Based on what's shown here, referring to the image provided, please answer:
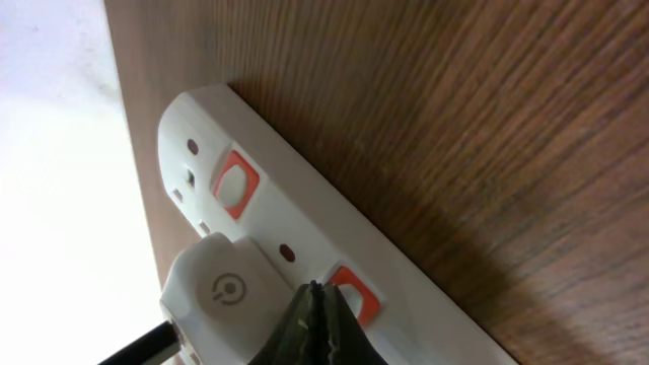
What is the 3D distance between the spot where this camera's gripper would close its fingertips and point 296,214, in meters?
0.027

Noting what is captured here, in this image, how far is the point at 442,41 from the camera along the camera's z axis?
7.0cm

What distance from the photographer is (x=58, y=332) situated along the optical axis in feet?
1.244

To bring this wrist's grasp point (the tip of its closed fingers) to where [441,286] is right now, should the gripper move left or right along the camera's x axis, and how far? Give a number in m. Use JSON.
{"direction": "right", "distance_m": 0.037}

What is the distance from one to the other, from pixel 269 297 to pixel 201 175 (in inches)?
2.18

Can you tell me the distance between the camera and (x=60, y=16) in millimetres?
178

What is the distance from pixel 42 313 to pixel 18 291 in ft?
0.199

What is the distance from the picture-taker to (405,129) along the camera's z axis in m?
0.086

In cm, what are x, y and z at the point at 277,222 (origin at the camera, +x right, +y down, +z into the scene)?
(-1.4, 1.3, 10.6)

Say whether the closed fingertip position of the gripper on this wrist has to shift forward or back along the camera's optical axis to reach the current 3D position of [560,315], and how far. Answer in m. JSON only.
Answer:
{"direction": "back", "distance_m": 0.017}

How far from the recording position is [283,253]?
106mm

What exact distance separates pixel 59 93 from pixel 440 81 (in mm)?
234

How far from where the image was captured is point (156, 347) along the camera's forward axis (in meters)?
0.095

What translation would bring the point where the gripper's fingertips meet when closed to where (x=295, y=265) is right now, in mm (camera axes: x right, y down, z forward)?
(-8, -9, 9)

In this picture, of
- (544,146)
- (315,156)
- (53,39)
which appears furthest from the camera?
(53,39)

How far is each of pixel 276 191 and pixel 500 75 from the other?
68 millimetres

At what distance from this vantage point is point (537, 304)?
0.263 feet

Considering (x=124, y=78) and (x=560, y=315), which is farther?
(x=124, y=78)

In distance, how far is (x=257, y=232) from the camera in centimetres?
11.2

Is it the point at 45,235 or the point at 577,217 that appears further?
the point at 45,235

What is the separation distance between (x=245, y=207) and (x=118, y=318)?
0.466m

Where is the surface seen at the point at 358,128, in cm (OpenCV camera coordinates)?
(1.1, -1.6, 9.6)

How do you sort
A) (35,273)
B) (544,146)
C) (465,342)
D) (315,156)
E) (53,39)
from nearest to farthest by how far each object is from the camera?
1. (544,146)
2. (465,342)
3. (315,156)
4. (53,39)
5. (35,273)

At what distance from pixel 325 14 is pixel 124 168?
10.26 inches

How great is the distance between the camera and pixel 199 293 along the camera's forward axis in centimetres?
9.1

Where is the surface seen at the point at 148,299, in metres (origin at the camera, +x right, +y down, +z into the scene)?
(-0.254, 0.173, 0.480)

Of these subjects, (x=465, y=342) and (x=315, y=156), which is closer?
(x=465, y=342)
